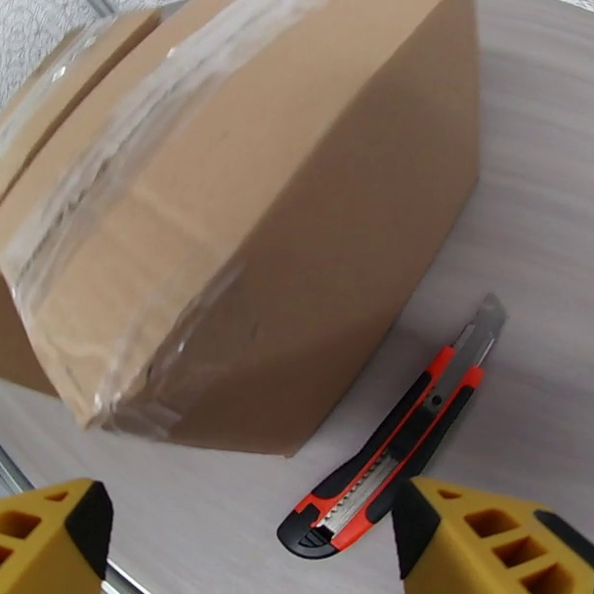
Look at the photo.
The lateral correction needed for the cutter is to the right.
Right now, the box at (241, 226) is 2.6 in from the gripper tips.
From the viewpoint of this photo, the cutter is 7.6 in away.
